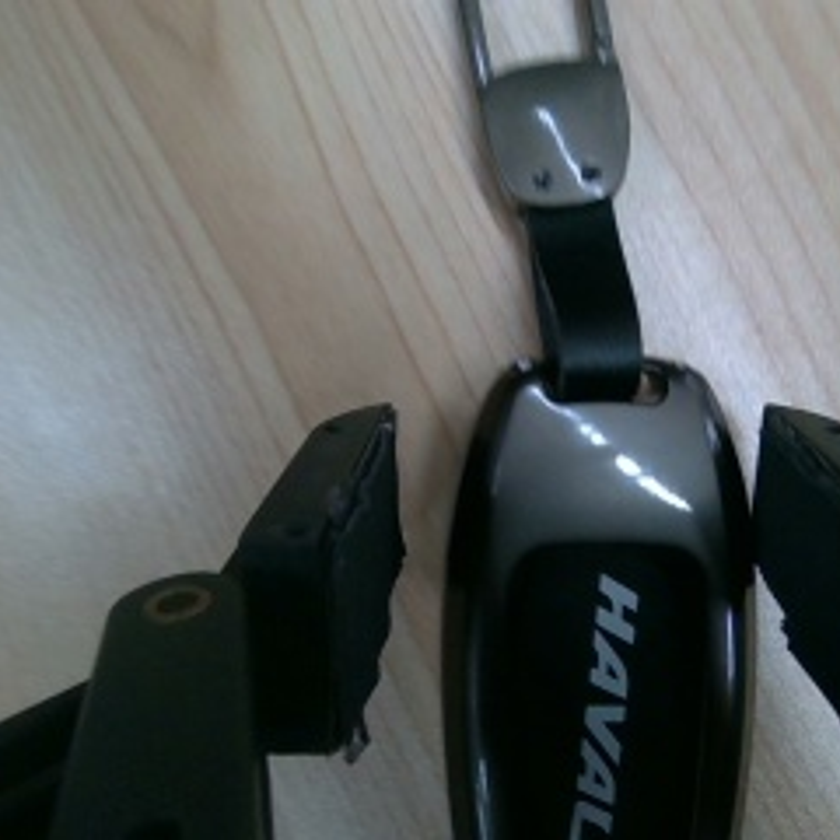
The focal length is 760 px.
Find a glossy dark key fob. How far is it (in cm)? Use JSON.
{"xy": [596, 596], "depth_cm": 10.1}
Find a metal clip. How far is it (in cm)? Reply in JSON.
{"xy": [554, 131], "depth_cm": 10.5}
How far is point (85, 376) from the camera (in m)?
0.113
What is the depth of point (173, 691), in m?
0.055
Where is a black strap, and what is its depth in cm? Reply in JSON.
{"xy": [582, 299], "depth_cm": 10.0}
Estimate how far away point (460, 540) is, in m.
0.100
